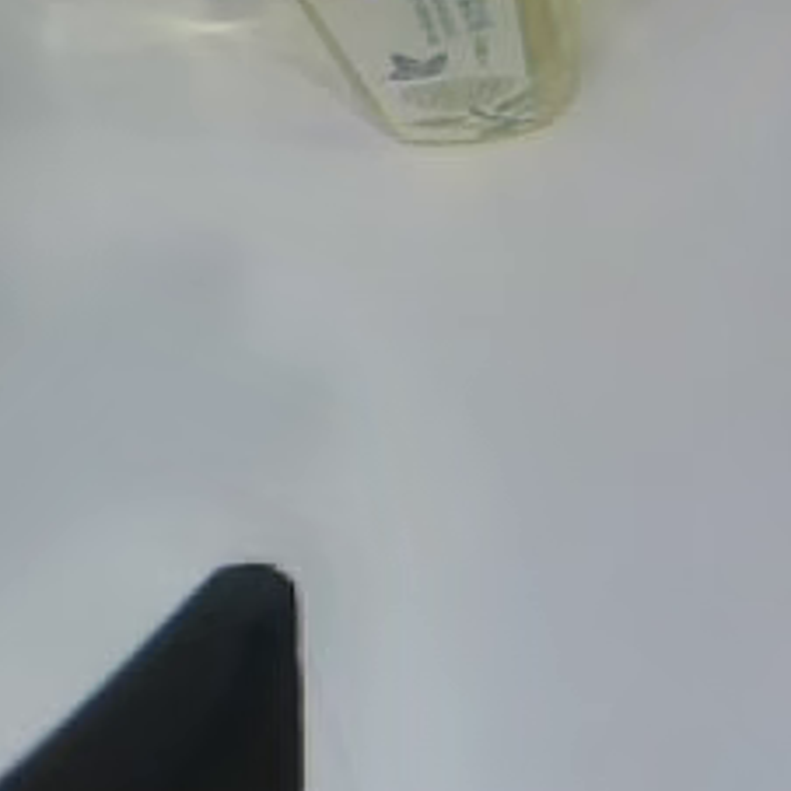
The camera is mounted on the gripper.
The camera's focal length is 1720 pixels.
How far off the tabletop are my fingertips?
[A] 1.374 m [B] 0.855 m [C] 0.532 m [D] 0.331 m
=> D
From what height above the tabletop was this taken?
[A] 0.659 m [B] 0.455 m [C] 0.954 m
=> B
